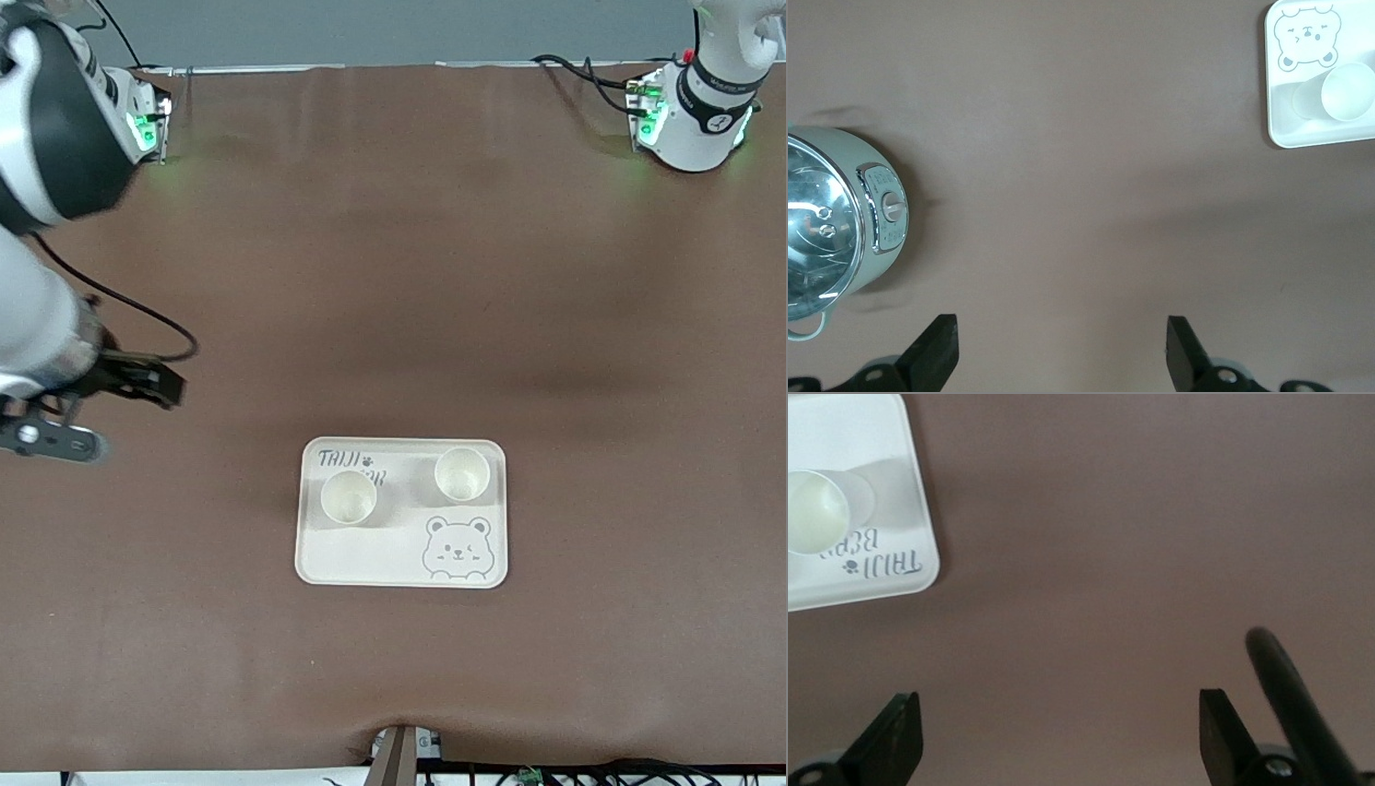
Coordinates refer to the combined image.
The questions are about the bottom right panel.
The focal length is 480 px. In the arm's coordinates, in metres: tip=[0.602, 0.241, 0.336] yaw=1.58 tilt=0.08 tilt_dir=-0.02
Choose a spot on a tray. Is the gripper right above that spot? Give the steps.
Tray: at (855, 413)
Spot straight below the gripper: (1077, 518)
Gap right in the picture ≈ -0.218 m
Gap up in the picture ≈ 0.111 m
Picture right, in the arm's axes = (cos(yaw), sin(yaw)) = (cos(1.58), sin(1.58)) = (-0.009, 1.000)
Picture up, in the arm's axes = (-sin(yaw), cos(yaw)) = (-1.000, -0.009)
Move = gap right × picture right + gap up × picture up = -0.218 × (-0.009, 1.000) + 0.111 × (-1.000, -0.009) = (-0.109, -0.219) m
Goal = tip + move = (0.602, 0.241) + (-0.109, -0.219) = (0.493, 0.022) m
Length of the move = √((-0.109)² + (-0.219)²) = 0.245 m
Lined up (within 0.02 m)? 0.245 ≥ 0.02, so no
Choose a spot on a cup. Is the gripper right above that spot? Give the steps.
Cup: at (807, 508)
Spot straight below the gripper: (1077, 518)
Gap right in the picture ≈ -0.267 m
Gap up in the picture ≈ 0.018 m
Picture right, in the arm's axes = (cos(yaw), sin(yaw)) = (cos(1.58), sin(1.58)) = (-0.009, 1.000)
Picture up, in the arm's axes = (-sin(yaw), cos(yaw)) = (-1.000, -0.009)
Move = gap right × picture right + gap up × picture up = -0.267 × (-0.009, 1.000) + 0.018 × (-1.000, -0.009) = (-0.016, -0.267) m
Goal = tip + move = (0.602, 0.241) + (-0.016, -0.267) = (0.586, -0.026) m
Length of the move = √((-0.016)² + (-0.267)²) = 0.267 m
Lined up (within 0.02 m)? 0.267 ≥ 0.02, so no
